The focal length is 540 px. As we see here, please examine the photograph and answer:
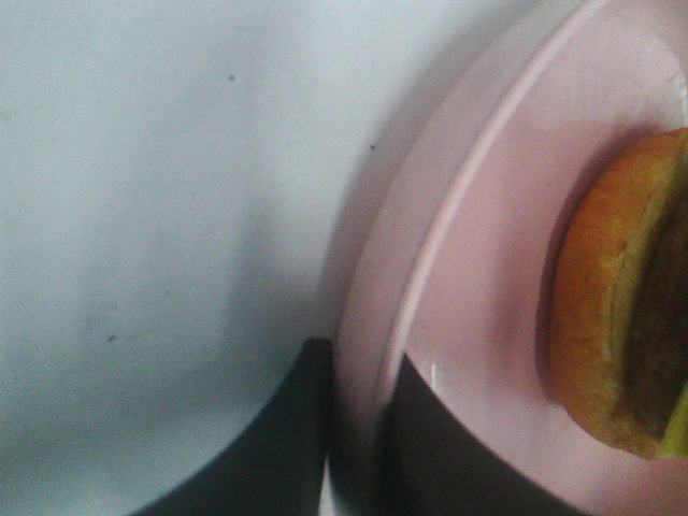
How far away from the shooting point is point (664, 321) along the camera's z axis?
0.440 feet

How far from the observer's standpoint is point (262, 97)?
10.0cm

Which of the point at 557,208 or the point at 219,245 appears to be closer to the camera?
the point at 219,245

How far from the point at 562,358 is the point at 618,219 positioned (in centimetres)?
4.1

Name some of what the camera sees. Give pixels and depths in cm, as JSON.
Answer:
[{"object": "burger", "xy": [624, 324], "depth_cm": 13.9}, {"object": "pink plate", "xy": [473, 259], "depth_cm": 13.1}]

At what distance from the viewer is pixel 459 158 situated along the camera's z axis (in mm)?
92

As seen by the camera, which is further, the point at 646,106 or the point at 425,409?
the point at 646,106

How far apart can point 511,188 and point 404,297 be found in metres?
0.060

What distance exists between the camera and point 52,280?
84 millimetres

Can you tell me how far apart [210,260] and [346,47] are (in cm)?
5.1

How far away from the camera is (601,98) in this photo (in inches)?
5.69

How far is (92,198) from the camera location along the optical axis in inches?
3.37

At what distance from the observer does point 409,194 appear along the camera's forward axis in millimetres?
96

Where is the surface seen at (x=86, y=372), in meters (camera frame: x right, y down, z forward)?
(-0.042, 0.022, 0.089)

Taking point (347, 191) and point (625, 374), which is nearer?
point (347, 191)

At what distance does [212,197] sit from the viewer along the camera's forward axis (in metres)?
0.097

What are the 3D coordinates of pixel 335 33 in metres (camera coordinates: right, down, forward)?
(-0.002, -0.041, 0.108)

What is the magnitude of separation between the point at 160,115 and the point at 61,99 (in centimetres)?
1.5
